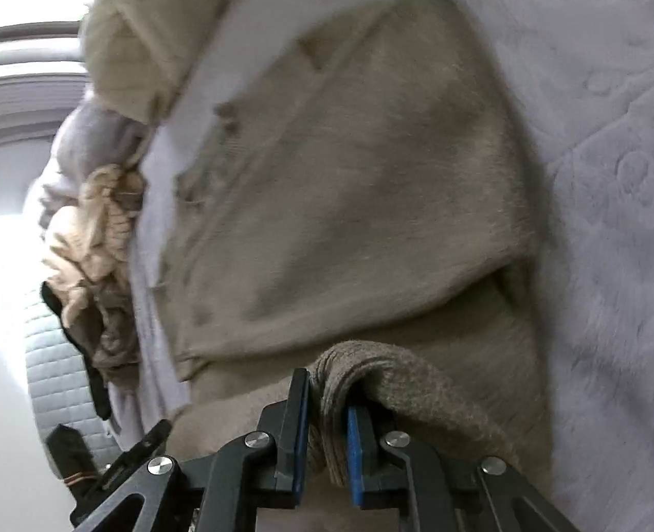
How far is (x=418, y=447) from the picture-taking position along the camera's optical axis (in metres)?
0.066

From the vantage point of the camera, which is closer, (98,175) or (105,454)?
(98,175)

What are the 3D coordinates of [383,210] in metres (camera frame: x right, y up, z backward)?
(0.025, 0.025, -0.136)

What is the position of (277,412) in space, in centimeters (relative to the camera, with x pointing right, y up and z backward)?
(-1.5, -4.5, -8.9)

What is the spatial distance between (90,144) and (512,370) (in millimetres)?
692

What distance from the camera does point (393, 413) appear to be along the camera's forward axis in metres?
0.087

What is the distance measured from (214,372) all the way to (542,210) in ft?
0.886

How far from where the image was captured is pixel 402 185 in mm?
129

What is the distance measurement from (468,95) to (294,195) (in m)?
0.109

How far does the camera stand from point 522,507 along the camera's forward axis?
0.043 m

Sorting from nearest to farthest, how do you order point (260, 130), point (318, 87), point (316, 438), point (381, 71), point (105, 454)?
point (316, 438) → point (381, 71) → point (318, 87) → point (260, 130) → point (105, 454)

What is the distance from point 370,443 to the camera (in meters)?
0.070

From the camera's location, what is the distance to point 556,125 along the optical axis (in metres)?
0.086

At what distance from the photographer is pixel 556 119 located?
0.085 meters

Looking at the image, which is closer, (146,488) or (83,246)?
(146,488)

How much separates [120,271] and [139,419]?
472 millimetres

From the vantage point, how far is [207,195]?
0.271 metres

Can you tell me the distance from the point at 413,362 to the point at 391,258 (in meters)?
0.051

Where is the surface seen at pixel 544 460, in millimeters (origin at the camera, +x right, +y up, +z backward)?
(85, -72, -82)

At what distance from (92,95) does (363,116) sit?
0.563 m

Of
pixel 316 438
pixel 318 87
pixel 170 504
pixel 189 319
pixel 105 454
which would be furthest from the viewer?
pixel 105 454

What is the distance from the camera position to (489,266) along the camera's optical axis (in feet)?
0.323

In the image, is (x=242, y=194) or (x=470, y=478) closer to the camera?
(x=470, y=478)
